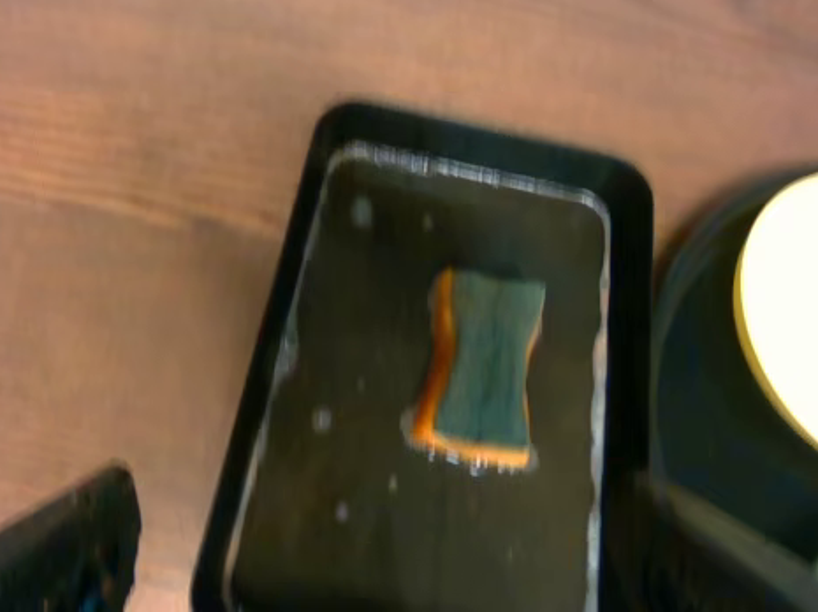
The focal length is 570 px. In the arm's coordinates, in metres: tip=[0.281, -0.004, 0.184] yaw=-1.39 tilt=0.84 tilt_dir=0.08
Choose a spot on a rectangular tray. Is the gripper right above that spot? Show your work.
Rectangular tray: at (357, 526)
Where the gripper would land: (328, 515)
Error right in the image ≈ 0.014 m
Error up in the image ≈ -0.005 m
Image right, in the arm's axes = (cos(yaw), sin(yaw)) = (cos(-1.39), sin(-1.39)) = (0.180, -0.984)
Image up, in the arm's axes = (-sin(yaw), cos(yaw)) = (0.984, 0.180)
Move = error right × image right + error up × image up = 0.014 × (0.180, -0.984) + (-0.005) × (0.984, 0.180) = (-0.002, -0.015) m
Goal = tip + move = (0.281, -0.004) + (-0.002, -0.015) = (0.279, -0.019) m
Length of the move = √((-0.002)² + (-0.015)²) = 0.015 m
Lined up (within 0.02 m)? 0.015 < 0.02, so yes
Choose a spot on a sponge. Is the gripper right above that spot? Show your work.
Sponge: at (470, 415)
Where the gripper would land: (328, 515)
Error right in the image ≈ 0.068 m
Error up in the image ≈ 0.046 m
Image right, in the arm's axes = (cos(yaw), sin(yaw)) = (cos(-1.39), sin(-1.39)) = (0.180, -0.984)
Image up, in the arm's axes = (-sin(yaw), cos(yaw)) = (0.984, 0.180)
Move = error right × image right + error up × image up = 0.068 × (0.180, -0.984) + 0.046 × (0.984, 0.180) = (0.058, -0.059) m
Goal = tip + move = (0.281, -0.004) + (0.058, -0.059) = (0.339, -0.063) m
Length of the move = √(0.058² + (-0.059)²) = 0.083 m
Lined up (within 0.02 m)? 0.083 ≥ 0.02, so no
